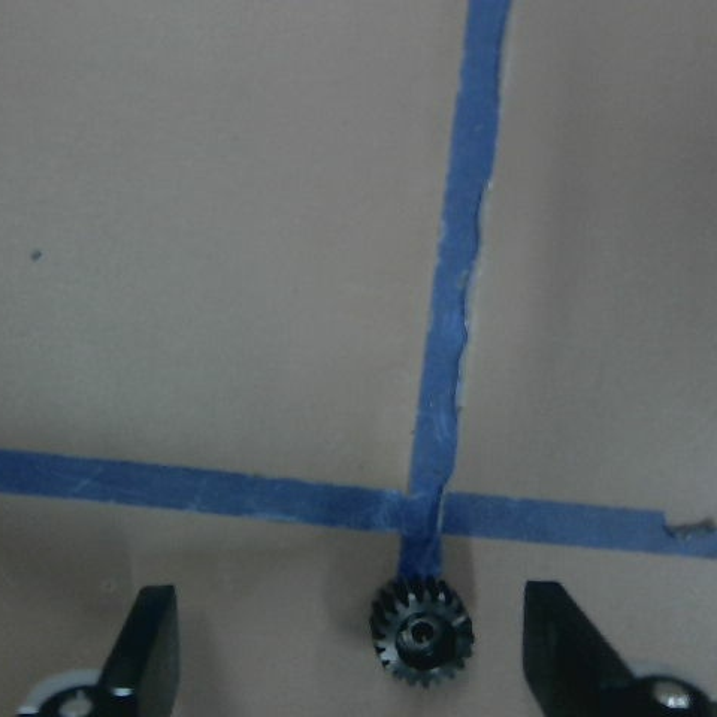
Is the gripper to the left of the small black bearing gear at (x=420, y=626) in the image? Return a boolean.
True
